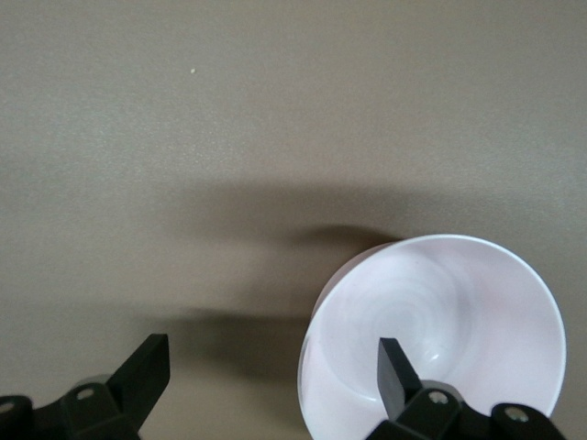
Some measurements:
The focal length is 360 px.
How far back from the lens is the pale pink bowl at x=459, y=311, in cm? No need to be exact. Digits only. 20
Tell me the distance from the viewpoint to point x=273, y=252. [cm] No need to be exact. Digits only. 18
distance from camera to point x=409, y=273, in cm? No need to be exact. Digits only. 19
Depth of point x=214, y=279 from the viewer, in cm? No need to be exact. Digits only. 18
